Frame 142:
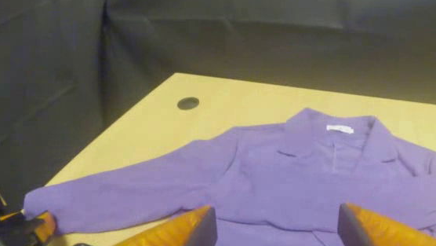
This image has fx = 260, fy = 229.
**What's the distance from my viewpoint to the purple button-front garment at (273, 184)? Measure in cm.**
About 36.0 cm.

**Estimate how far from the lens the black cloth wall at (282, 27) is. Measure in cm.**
About 53.2 cm.

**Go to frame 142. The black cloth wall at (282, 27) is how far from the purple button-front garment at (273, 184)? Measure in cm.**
About 40.2 cm.

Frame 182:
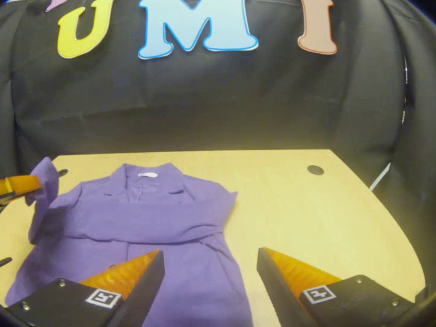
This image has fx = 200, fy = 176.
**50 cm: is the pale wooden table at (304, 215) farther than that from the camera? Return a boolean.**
False

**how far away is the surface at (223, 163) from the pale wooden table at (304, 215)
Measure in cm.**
About 28.7 cm.

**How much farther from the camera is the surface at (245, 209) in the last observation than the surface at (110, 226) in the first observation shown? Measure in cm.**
6.5 cm.

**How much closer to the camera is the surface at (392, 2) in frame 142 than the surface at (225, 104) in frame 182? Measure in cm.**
19.3 cm.

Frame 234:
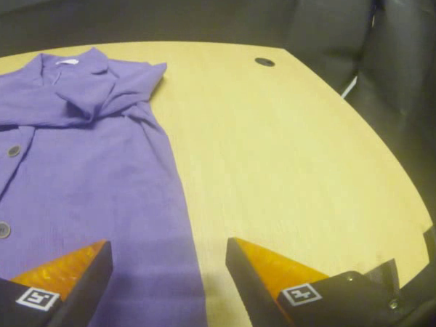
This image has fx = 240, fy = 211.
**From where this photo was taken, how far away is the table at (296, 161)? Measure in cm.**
About 32.4 cm.

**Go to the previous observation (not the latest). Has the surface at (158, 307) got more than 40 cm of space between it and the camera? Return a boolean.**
False

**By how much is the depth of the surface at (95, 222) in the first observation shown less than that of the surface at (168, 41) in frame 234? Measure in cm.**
22.3 cm.

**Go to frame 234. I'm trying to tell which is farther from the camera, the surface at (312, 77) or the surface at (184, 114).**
The surface at (312, 77).

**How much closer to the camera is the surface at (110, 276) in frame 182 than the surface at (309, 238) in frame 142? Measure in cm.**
19.6 cm.

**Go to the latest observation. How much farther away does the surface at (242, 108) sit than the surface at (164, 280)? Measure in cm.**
About 20.4 cm.

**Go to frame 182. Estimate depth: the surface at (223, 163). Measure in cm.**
About 57.0 cm.

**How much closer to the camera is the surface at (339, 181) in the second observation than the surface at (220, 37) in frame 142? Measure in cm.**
16.1 cm.

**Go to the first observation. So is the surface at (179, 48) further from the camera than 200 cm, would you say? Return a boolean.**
False

